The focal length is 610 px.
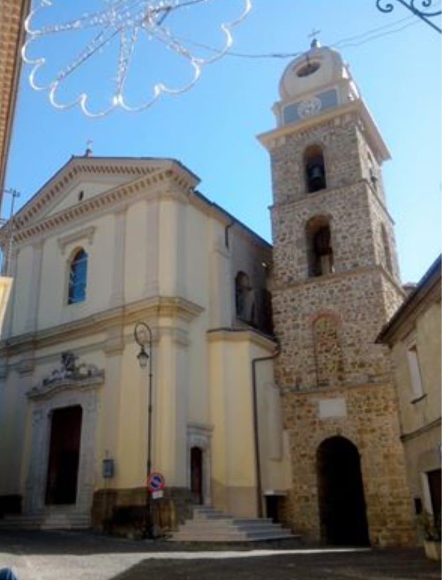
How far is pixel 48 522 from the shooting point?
57.7ft

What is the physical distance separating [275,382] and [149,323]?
16.1 feet

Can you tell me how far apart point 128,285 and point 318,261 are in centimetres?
746

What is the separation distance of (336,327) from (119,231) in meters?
8.19

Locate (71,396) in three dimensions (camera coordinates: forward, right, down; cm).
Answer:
(1994, -488, 347)

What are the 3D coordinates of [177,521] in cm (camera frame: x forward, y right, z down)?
(1596, -114, 607)

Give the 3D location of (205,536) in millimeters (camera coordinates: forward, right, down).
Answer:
(15211, -380, 6158)

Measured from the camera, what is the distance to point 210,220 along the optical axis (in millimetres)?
22031

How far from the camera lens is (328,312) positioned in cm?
2070

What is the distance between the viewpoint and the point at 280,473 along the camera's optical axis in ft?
63.7

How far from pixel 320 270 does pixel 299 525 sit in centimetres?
921

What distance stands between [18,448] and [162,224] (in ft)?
29.8

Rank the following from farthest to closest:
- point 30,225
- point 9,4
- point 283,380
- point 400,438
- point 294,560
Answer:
point 30,225
point 283,380
point 400,438
point 294,560
point 9,4

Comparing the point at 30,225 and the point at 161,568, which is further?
the point at 30,225

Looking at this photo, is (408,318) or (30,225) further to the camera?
(30,225)

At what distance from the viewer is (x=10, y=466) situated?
2066 centimetres

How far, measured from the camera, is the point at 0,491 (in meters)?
20.5

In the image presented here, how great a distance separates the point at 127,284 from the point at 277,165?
823 centimetres

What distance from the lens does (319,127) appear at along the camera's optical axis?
23.8 meters

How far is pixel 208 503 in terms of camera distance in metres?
17.9

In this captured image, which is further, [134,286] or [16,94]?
[134,286]

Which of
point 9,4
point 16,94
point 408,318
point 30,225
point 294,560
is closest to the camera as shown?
point 9,4

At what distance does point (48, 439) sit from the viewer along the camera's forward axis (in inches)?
797
